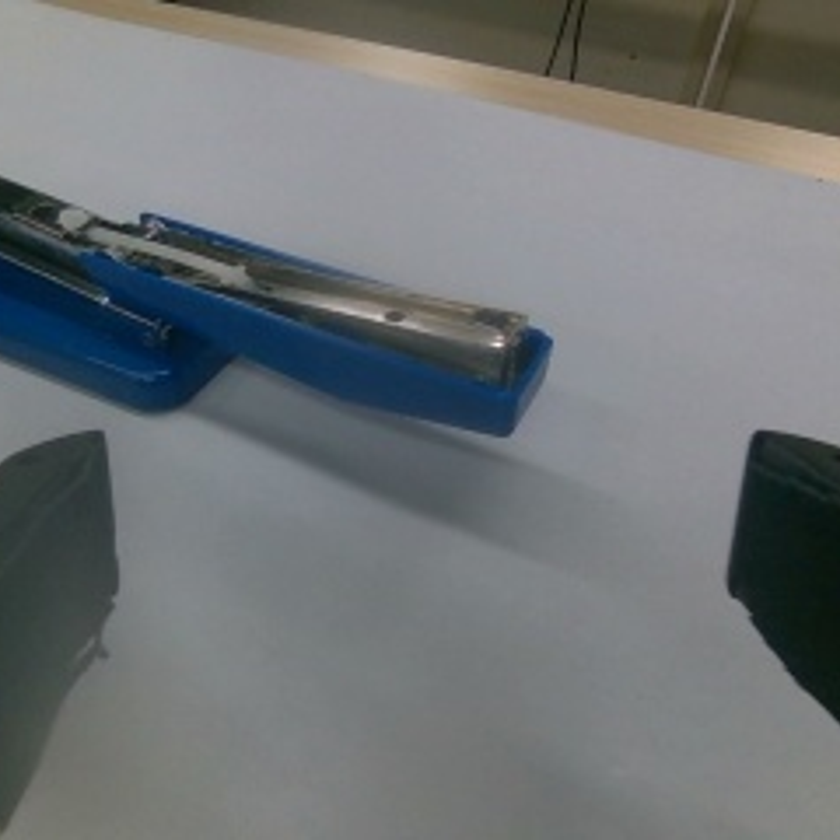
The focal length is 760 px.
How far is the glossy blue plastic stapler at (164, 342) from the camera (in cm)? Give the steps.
Actual size ≈ 4.7 cm
Edges: (144, 410), (200, 230)
Apparent size = √((200 − 144)² + (410 − 230)²) = 189 px
Distance from the camera = focal length × actual size / apparent size = 760 × 4.7 / 189 = 18.9 cm
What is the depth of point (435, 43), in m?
1.392
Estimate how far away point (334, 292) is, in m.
0.170
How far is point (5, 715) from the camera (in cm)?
7.0
